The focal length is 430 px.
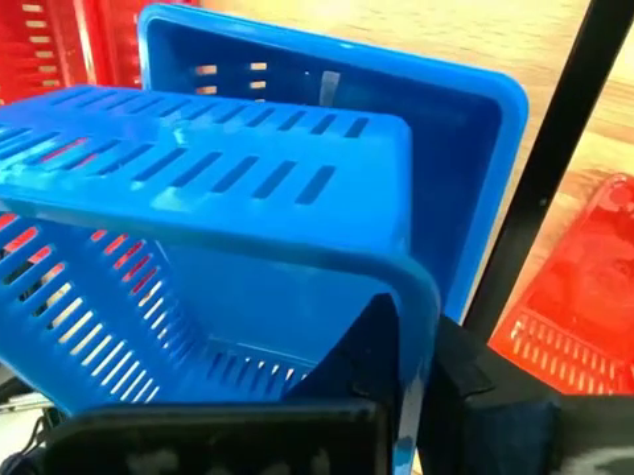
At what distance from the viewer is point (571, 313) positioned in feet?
1.027

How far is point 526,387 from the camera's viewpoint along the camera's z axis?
0.059 m

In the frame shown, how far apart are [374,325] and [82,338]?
0.124 metres

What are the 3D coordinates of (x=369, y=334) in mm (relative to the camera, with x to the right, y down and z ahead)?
(10, 18, 80)

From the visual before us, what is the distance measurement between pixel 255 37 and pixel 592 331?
32.7 cm

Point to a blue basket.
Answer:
(457, 145)

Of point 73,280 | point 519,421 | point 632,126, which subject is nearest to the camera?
point 519,421

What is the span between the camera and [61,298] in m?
0.153

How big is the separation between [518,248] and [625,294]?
22.3cm

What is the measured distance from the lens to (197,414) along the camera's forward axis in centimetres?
3.5

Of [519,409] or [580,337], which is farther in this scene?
[580,337]

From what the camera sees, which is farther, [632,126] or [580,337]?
[580,337]

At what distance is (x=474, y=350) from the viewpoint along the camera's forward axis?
0.072 m

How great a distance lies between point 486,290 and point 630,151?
191 mm

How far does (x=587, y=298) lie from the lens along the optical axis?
0.303 metres

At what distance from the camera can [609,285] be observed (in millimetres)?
291

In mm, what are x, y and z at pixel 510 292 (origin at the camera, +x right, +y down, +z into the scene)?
(67, 19, 142)

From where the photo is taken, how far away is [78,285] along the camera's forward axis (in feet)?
0.519
